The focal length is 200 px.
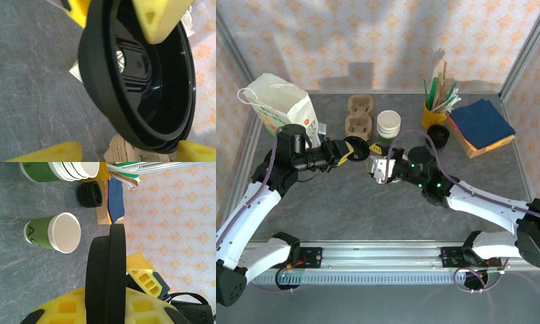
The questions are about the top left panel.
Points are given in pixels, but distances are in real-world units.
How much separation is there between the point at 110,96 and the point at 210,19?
2.337 feet

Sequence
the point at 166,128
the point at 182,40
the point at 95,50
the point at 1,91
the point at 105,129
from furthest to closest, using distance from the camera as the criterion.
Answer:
1. the point at 105,129
2. the point at 1,91
3. the point at 182,40
4. the point at 166,128
5. the point at 95,50

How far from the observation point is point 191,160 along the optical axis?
7.2 cm

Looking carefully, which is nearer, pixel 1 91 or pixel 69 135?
pixel 1 91

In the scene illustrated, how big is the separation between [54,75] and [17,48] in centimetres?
8.8

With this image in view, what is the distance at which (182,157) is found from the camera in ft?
0.27

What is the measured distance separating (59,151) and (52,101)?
0.33 m

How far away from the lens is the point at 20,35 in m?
0.43

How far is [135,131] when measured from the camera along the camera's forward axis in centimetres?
7.2

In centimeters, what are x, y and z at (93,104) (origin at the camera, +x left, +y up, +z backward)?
(3.2, -5.4, -46.9)

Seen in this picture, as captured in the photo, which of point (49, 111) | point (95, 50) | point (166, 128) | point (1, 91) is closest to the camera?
point (95, 50)

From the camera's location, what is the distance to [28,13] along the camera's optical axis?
48.1cm

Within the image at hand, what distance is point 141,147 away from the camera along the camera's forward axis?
0.260 ft

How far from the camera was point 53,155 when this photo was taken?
78 millimetres

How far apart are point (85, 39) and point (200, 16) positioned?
72.7cm

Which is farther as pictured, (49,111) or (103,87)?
(49,111)

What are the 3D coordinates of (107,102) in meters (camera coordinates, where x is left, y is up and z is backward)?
(0.000, -0.007, -0.068)

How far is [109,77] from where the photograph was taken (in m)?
0.06

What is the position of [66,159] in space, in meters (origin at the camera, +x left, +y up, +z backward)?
(0.015, -0.029, -0.075)

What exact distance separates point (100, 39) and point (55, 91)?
365 millimetres

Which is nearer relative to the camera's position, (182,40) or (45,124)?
(182,40)

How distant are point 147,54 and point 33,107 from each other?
0.29m

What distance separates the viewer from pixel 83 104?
1.466 ft
